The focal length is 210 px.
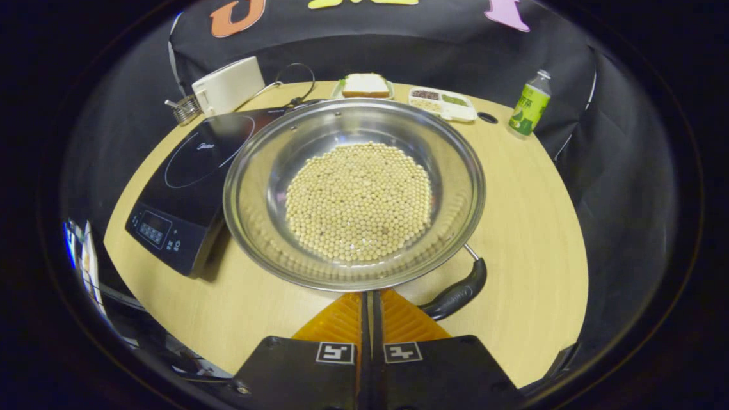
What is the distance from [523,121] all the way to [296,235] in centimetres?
50.4

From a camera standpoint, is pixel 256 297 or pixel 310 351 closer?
pixel 310 351

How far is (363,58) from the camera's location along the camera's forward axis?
1.739ft

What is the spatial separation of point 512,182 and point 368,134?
0.832 ft

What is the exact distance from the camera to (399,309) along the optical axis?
4.21 inches

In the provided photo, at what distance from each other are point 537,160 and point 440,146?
1.017ft

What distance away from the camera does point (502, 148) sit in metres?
0.337

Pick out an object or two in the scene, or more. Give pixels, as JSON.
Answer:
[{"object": "small green-labelled bottle", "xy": [529, 103]}]

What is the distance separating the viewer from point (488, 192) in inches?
10.74

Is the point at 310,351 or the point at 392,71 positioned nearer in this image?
the point at 310,351

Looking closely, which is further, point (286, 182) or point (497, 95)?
point (497, 95)

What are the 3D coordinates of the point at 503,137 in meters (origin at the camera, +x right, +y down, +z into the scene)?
(0.308, -0.173, 0.360)

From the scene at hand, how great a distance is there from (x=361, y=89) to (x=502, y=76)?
53.5 cm

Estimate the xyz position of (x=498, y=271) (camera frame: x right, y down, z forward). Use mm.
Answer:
(162, 91, 200)

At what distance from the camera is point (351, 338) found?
0.078 m

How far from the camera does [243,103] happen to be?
1.560 ft

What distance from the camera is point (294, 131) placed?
0.792 feet

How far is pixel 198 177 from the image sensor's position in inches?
8.97
